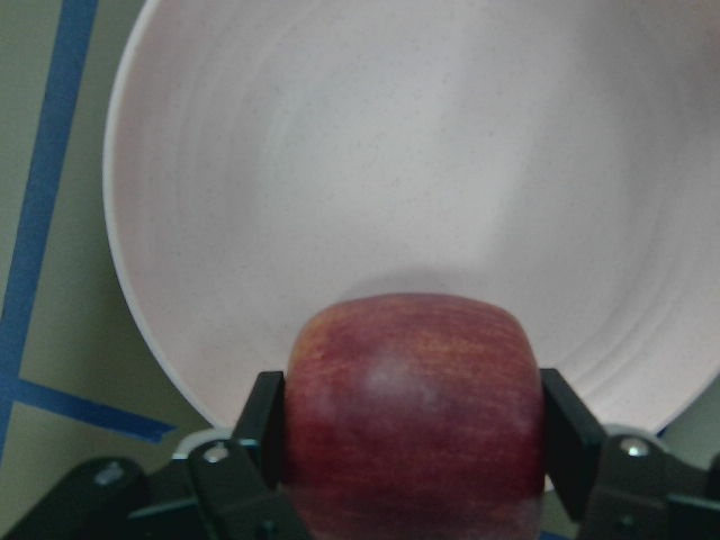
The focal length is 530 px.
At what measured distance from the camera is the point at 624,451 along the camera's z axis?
0.10 m

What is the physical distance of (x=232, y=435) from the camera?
0.372 feet

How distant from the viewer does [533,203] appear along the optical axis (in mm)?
172

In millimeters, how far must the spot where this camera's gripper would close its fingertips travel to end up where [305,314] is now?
45

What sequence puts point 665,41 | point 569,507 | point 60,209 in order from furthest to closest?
point 60,209, point 665,41, point 569,507

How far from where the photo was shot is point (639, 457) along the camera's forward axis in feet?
0.33

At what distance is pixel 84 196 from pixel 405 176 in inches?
4.11

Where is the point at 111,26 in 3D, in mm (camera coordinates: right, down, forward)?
(-77, -72, 157)

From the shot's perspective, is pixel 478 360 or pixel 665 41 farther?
pixel 665 41

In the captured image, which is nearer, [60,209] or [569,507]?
[569,507]

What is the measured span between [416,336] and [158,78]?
9.8 centimetres

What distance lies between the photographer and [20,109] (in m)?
0.16

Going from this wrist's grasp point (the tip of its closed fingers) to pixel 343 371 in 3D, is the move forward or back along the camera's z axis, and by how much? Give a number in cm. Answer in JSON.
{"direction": "back", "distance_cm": 3.1}

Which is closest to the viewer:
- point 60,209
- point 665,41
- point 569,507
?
point 569,507

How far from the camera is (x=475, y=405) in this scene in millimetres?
124

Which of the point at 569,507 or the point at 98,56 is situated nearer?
the point at 569,507

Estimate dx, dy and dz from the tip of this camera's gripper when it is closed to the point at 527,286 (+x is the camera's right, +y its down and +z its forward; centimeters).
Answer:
(4.2, -3.2, 2.0)

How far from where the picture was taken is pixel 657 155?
0.17 m

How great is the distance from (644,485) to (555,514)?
13.8 cm

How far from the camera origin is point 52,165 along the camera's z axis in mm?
168

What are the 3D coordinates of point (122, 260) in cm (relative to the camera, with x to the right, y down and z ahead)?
(-6.9, -0.2, 14.7)

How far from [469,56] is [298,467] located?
12.5 centimetres

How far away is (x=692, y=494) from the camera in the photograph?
9.8 centimetres

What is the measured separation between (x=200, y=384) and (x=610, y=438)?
0.376ft

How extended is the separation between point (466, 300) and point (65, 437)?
0.521 feet

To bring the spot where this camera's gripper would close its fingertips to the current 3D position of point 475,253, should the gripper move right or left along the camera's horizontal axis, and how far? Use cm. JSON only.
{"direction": "right", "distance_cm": 2.4}

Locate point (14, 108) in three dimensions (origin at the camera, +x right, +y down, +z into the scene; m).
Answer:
(-0.111, -0.050, 0.163)
